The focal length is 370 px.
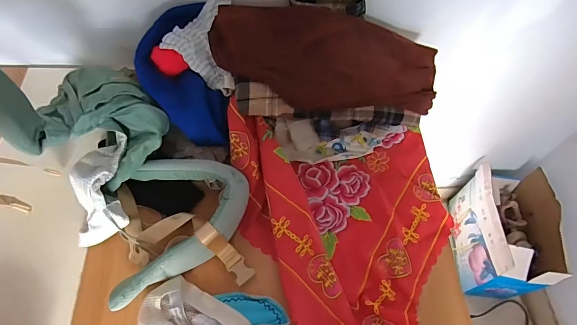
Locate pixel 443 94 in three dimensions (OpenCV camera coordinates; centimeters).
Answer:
(54.9, -23.9, 131.5)

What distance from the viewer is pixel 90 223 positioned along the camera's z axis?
566mm

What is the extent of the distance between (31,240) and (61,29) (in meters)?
0.401

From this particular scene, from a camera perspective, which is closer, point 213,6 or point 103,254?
point 103,254

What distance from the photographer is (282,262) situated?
22.84 inches

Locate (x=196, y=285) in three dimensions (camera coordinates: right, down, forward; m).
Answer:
(-0.141, 0.189, 0.562)

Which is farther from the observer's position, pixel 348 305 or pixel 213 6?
pixel 213 6

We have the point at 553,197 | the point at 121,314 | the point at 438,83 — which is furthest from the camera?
the point at 438,83

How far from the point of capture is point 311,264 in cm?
58.0

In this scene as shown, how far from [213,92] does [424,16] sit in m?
0.850

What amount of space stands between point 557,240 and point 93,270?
4.070 ft

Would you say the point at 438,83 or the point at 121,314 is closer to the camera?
the point at 121,314

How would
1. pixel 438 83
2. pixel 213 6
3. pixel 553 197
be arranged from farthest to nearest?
pixel 438 83 > pixel 553 197 > pixel 213 6

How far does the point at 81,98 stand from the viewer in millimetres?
561

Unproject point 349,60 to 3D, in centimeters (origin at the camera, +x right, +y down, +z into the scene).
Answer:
(10.6, -17.5, 64.3)

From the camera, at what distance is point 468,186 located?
52.22 inches

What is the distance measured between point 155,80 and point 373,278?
492 mm

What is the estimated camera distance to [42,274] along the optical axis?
0.567 m

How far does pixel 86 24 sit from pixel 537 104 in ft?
3.935

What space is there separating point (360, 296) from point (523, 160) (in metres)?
0.994

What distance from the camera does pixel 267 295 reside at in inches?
22.36

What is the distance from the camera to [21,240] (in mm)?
586

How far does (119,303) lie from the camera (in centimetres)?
48.4
